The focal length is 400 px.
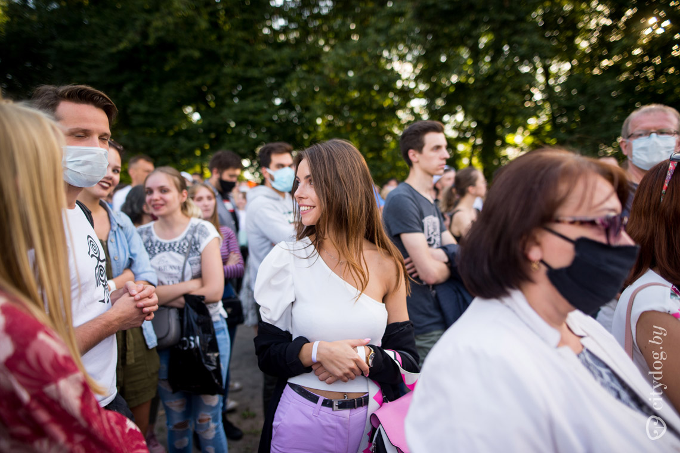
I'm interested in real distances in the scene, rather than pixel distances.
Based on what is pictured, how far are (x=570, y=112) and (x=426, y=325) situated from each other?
32.9 feet

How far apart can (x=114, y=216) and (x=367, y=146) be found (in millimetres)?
11213

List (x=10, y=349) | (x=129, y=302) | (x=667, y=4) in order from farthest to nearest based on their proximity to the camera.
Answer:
1. (x=667, y=4)
2. (x=129, y=302)
3. (x=10, y=349)

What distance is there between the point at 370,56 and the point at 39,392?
1205 cm

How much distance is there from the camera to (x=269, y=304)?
2.05 m

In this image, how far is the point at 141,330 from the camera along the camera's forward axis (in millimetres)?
2682

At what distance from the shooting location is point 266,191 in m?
4.13

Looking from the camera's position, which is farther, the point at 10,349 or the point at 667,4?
the point at 667,4

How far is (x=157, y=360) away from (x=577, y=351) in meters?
2.51

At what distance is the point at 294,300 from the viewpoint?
2.08 meters

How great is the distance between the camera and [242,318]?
3.99 m

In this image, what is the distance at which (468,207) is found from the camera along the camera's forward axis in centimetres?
511

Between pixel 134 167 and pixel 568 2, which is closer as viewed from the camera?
pixel 134 167

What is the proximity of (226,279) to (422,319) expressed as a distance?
199 cm

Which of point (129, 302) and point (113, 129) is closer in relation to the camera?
point (129, 302)

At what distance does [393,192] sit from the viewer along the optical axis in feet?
11.0

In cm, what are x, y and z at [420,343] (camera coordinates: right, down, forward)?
(63, 91, 314)

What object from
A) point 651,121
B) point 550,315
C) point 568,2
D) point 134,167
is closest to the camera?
point 550,315

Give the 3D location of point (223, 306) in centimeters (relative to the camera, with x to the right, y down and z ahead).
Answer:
(-109, 75, 378)

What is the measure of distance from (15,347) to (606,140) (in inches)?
462

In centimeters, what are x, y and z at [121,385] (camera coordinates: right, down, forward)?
(-136, 99, 253)

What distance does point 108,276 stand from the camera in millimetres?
2486

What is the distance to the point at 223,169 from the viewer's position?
521 centimetres
